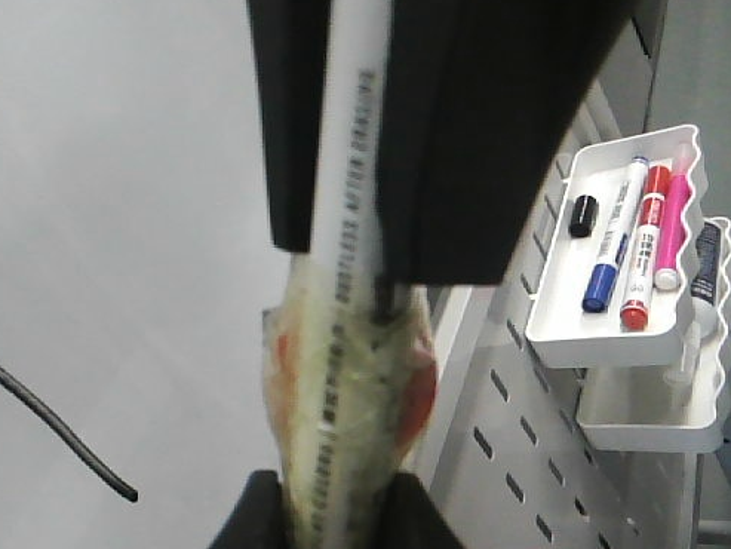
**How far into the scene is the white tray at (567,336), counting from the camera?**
Measured from the camera, the white tray at (567,336) is 17.6 inches away.

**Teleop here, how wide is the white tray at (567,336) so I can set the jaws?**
The width across the white tray at (567,336) works out to 3.8 inches.

